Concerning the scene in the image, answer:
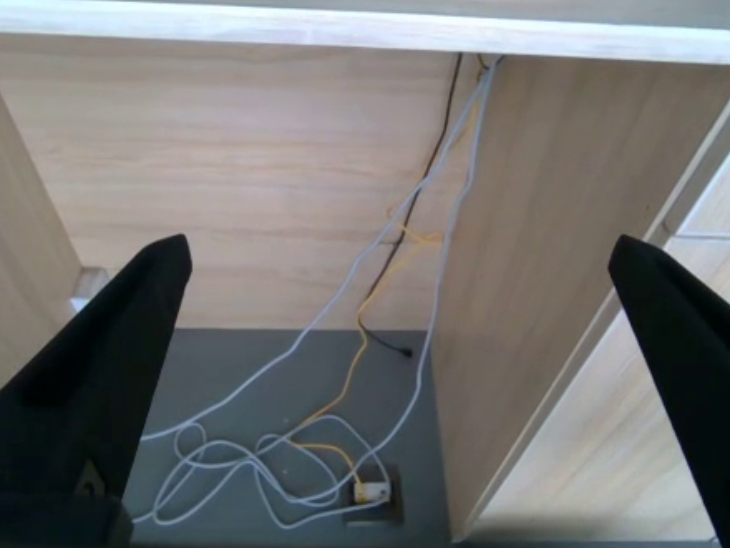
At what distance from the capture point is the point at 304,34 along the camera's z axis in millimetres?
251

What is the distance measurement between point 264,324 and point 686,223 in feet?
3.270

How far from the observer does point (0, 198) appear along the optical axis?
32.86 inches

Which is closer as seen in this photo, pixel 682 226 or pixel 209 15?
pixel 209 15

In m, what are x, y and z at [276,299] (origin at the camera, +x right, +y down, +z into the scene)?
(-0.187, 0.056, 1.183)

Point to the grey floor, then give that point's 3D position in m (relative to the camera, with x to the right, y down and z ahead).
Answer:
(213, 364), at (-0.325, 0.196, 1.198)

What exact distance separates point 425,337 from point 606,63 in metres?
0.834

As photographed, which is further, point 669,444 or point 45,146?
point 45,146

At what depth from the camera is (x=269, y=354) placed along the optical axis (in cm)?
121.6

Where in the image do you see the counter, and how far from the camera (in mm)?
(249,24), 246 mm

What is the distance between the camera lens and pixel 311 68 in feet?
2.645

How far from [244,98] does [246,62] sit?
5.9cm

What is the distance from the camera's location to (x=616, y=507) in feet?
2.594

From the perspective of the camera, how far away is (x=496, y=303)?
77.1 cm

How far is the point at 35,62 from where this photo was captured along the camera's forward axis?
2.609 ft

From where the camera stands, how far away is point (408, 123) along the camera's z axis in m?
0.871

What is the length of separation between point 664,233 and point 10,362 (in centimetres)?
91.0

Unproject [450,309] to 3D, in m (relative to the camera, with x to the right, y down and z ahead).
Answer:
(0.162, 0.069, 1.044)

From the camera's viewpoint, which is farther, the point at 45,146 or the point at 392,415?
the point at 392,415
